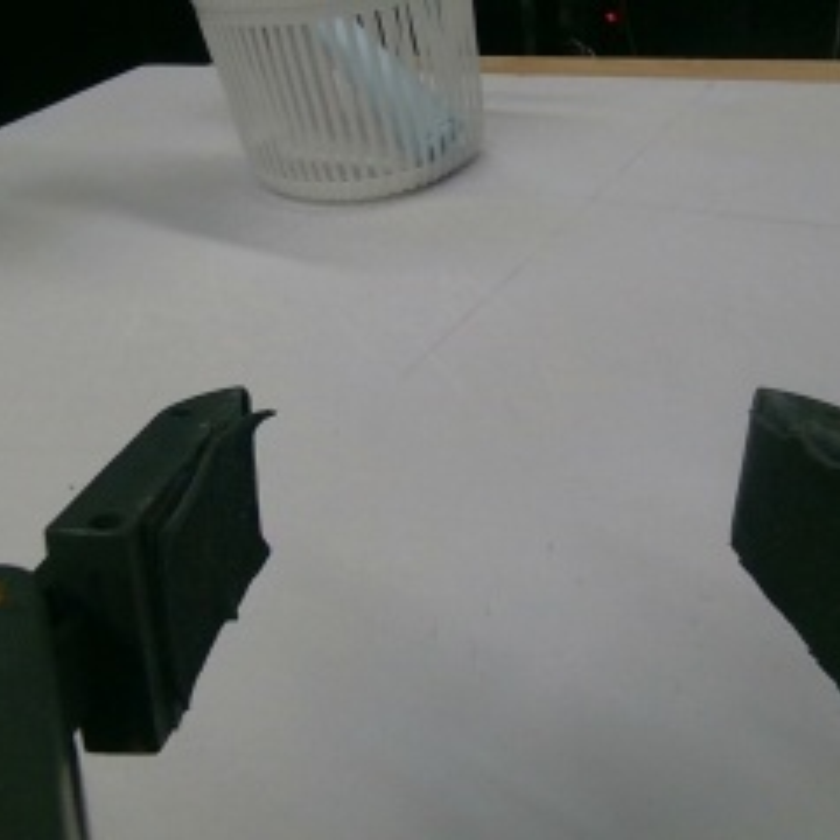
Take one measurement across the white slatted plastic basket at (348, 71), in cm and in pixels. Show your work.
True size: about 11.9 cm
Edge pixels: (229, 101), (481, 101)
Size in pixels = 481 - 229 = 252 px
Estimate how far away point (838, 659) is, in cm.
8.3
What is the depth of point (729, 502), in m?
0.183
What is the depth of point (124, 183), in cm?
43.5
